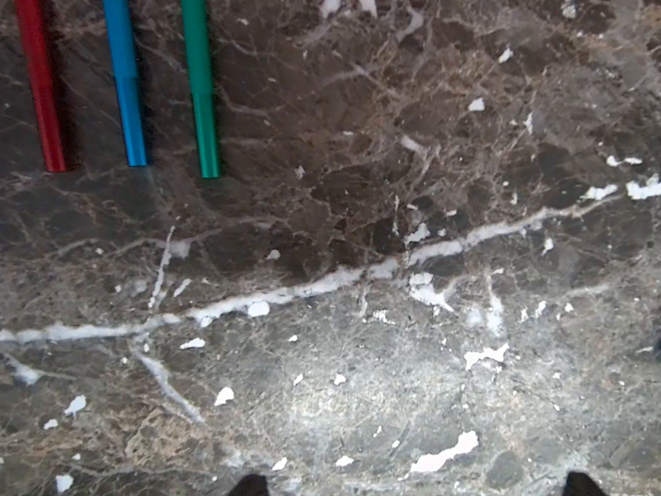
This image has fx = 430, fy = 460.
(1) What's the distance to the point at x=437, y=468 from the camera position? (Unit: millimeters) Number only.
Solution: 179
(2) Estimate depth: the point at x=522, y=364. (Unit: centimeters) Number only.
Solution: 17.0
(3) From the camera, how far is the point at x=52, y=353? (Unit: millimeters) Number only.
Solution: 184
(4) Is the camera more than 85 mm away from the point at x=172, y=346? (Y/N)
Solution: Y
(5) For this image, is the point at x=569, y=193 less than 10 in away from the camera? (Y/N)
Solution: Y
